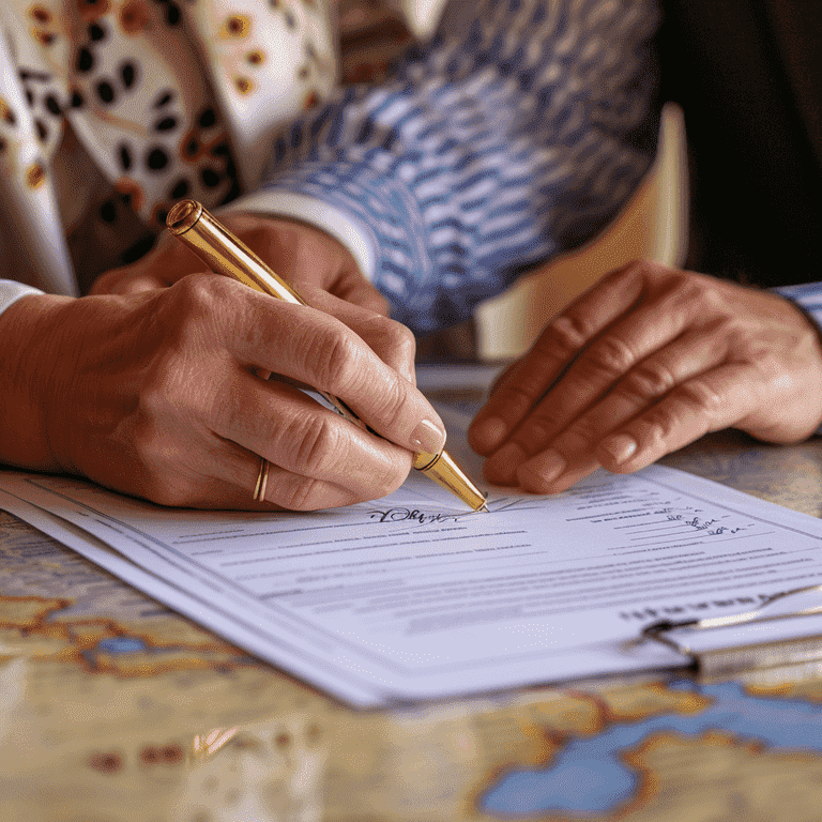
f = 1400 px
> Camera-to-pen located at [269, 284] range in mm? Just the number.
408
